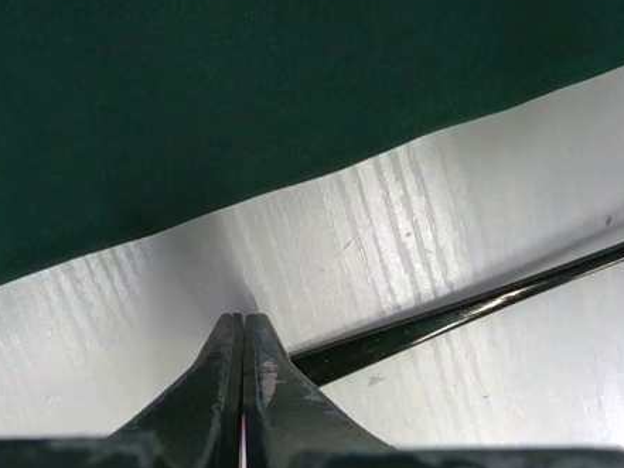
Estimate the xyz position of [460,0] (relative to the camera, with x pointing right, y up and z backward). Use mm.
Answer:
(30, 48, -129)

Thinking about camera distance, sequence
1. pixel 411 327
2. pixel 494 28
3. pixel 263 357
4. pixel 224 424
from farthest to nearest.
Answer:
pixel 411 327 → pixel 494 28 → pixel 263 357 → pixel 224 424

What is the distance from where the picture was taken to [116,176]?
128mm

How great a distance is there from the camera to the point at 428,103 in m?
0.131

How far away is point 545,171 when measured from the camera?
0.152 metres

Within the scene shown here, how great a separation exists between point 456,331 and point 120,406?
8.7 cm

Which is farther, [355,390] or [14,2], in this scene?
[355,390]

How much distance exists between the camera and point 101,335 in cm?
14.4

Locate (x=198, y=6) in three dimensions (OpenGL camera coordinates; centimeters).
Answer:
(-2.3, 4.6, -12.3)

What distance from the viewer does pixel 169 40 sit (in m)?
0.123

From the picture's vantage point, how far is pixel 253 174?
13.1cm

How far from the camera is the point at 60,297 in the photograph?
141 mm

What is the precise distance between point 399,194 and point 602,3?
5.6 centimetres

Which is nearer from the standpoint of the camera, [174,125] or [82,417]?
[174,125]

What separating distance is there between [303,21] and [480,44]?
37 mm

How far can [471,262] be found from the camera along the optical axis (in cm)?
15.5

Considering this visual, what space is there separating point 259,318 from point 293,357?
22 millimetres

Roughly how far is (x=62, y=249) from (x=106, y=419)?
49 millimetres

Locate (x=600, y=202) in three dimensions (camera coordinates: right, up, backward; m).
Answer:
(0.070, 0.007, -0.156)

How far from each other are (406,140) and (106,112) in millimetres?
63

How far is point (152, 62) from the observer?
0.407 feet

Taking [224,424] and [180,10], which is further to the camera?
[180,10]

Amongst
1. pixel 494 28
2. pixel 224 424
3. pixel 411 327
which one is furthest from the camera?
pixel 411 327
